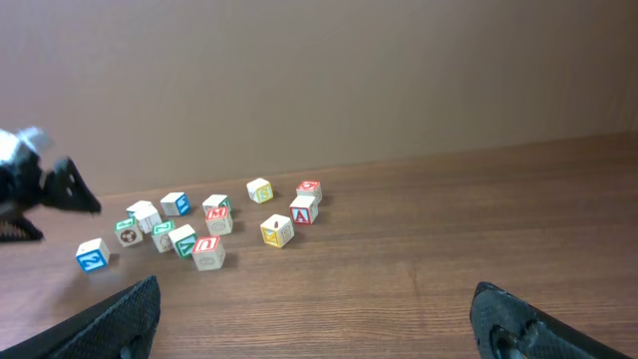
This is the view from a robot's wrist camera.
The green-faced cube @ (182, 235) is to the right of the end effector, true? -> no
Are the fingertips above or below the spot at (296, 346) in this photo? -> above
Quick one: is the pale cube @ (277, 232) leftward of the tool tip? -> yes
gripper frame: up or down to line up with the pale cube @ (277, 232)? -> down
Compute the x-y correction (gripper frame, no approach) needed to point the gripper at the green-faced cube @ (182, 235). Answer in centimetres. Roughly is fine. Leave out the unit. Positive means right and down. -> [-18, 18]
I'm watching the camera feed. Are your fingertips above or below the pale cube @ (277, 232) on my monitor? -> below
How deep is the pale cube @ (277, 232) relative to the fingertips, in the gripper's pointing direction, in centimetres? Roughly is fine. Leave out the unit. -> 28
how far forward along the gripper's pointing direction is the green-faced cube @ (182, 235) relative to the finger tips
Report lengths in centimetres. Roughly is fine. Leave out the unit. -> 29
